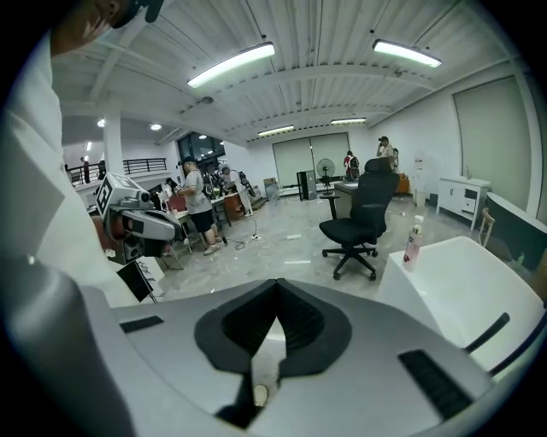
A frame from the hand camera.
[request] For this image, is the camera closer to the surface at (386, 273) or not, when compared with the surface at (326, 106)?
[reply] yes
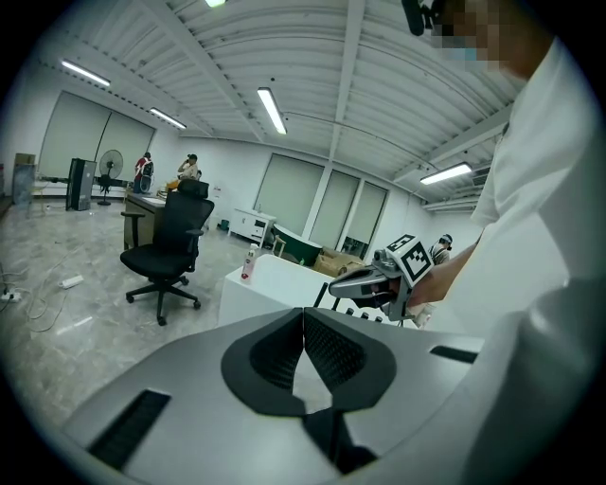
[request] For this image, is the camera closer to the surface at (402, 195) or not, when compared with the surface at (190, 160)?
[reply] no
